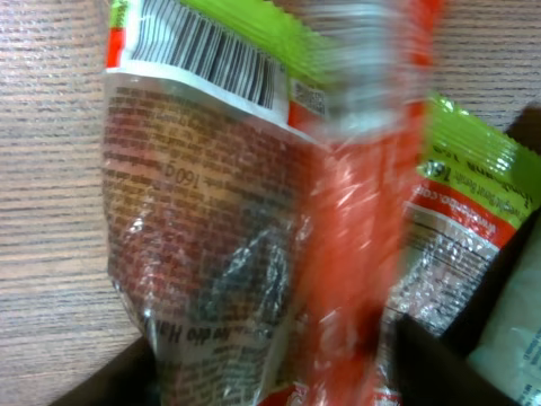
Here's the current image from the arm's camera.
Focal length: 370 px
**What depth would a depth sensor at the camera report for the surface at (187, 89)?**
8.7 centimetres.

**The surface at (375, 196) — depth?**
9.9 centimetres.

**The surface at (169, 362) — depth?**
8.2 centimetres.

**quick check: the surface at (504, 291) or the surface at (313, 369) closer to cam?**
The surface at (313, 369).

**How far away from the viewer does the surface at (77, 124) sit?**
10.7 centimetres.

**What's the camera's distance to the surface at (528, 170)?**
11.6 centimetres.

